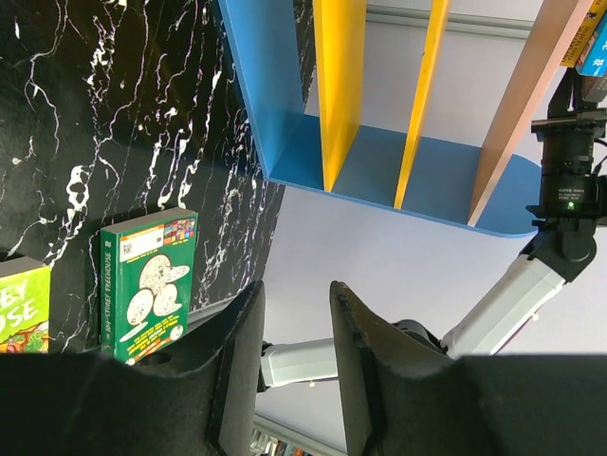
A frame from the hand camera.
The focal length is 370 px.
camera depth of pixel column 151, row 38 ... 383 millimetres
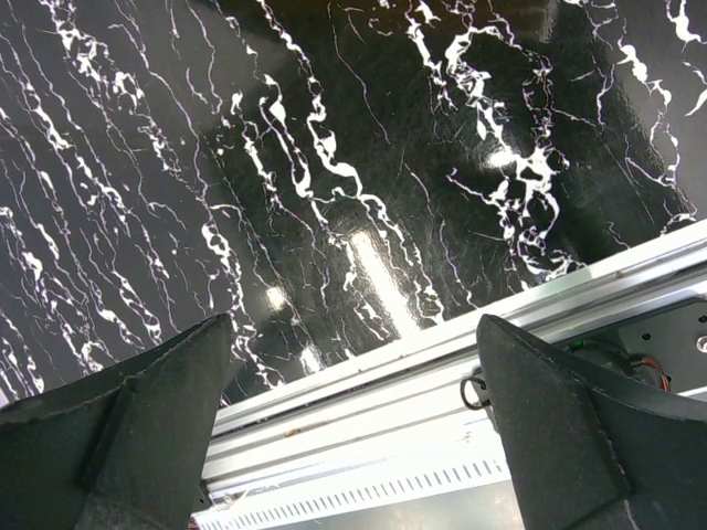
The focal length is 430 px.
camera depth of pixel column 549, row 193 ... 353 millimetres
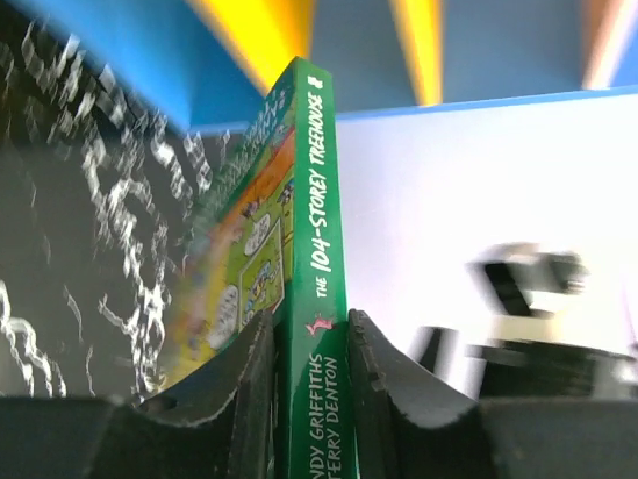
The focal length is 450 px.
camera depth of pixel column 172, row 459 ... 46 millimetres
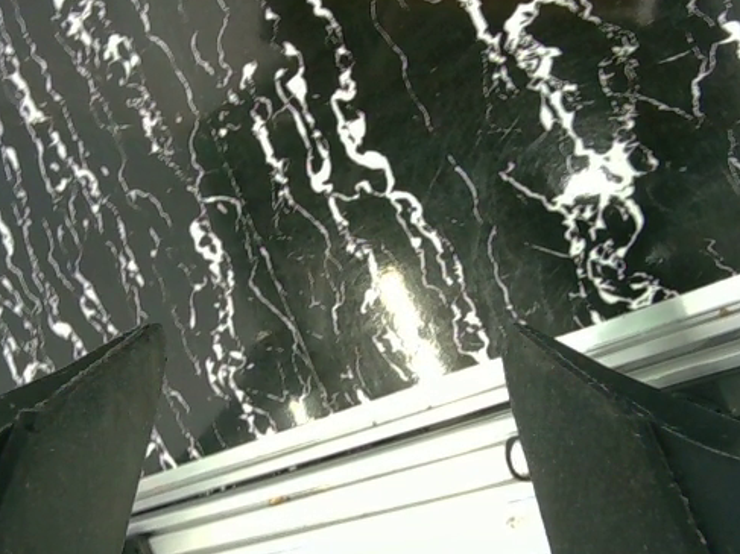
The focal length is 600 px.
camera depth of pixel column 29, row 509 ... 84 millimetres
